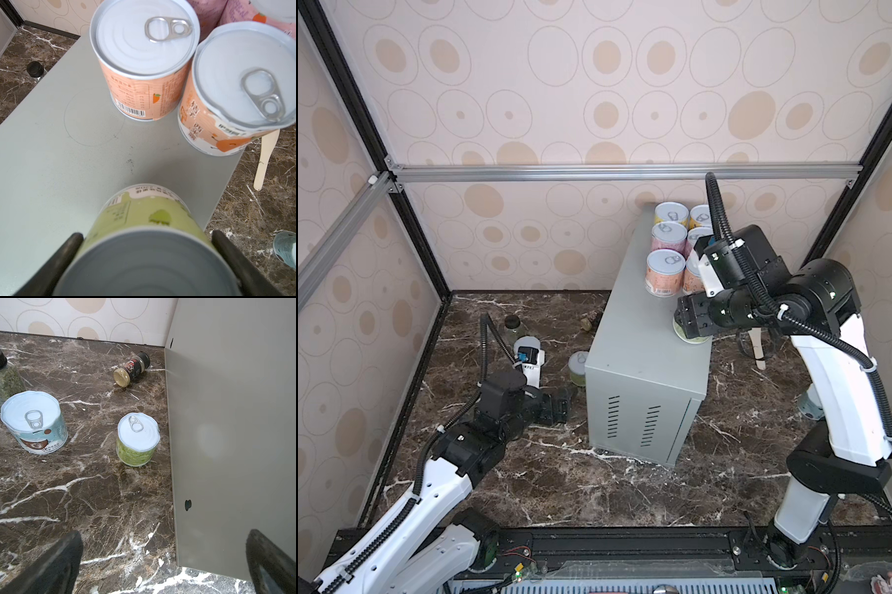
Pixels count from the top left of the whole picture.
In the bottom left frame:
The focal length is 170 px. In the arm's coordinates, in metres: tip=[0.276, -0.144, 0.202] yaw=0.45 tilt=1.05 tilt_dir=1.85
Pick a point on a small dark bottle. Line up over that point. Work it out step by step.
Small dark bottle: pixel (132, 370)
Where the gripper would land: (126, 552)
Gap right in the image: about -0.025 m, ignoring height (the point only appears right of the landing spot because of the viewpoint)
Gap up in the image: about 0.348 m
Image right, in the arm's axes = (cos(yaw), sin(yaw)) = (cos(0.45), sin(0.45)) = (0.900, 0.435)
Image up, in the arm's axes = (-sin(yaw), cos(yaw)) = (-0.435, 0.900)
Move = gap right * image right + gap up * image up = -0.025 * (0.900, 0.435) + 0.348 * (-0.435, 0.900) = (-0.174, 0.302) m
New position = tip + move = (0.276, -0.144) + (-0.174, 0.302) = (0.102, 0.158) m
Length of the move = sqrt((-0.174)^2 + 0.302^2) = 0.349 m
Lined up before the move (within 0.02 m)? 0.349 >= 0.02, so no
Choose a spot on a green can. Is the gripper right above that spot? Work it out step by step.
Green can: pixel (137, 437)
Where the gripper would land: (126, 552)
Gap right in the image: about -0.003 m
Gap up in the image: about 0.155 m
Image right, in the arm's axes = (cos(yaw), sin(yaw)) = (cos(0.45), sin(0.45)) = (0.900, 0.435)
Image up, in the arm's axes = (-sin(yaw), cos(yaw)) = (-0.435, 0.900)
Move = gap right * image right + gap up * image up = -0.003 * (0.900, 0.435) + 0.155 * (-0.435, 0.900) = (-0.070, 0.138) m
New position = tip + move = (0.276, -0.144) + (-0.070, 0.138) = (0.206, -0.006) m
Length of the move = sqrt((-0.070)^2 + 0.138^2) = 0.155 m
Lined up (within 0.02 m)? 0.155 >= 0.02, so no
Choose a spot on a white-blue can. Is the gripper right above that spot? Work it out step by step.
White-blue can: pixel (33, 420)
Where the gripper would land: (126, 552)
Gap right in the image: about -0.156 m
Gap up in the image: about 0.154 m
Image right, in the arm's axes = (cos(yaw), sin(yaw)) = (cos(0.45), sin(0.45)) = (0.900, 0.435)
Image up, in the arm's axes = (-sin(yaw), cos(yaw)) = (-0.435, 0.900)
Move = gap right * image right + gap up * image up = -0.156 * (0.900, 0.435) + 0.154 * (-0.435, 0.900) = (-0.207, 0.071) m
New position = tip + move = (0.276, -0.144) + (-0.207, 0.071) = (0.069, -0.073) m
Length of the move = sqrt((-0.207)^2 + 0.071^2) = 0.219 m
Lined up (within 0.02 m)? 0.219 >= 0.02, so no
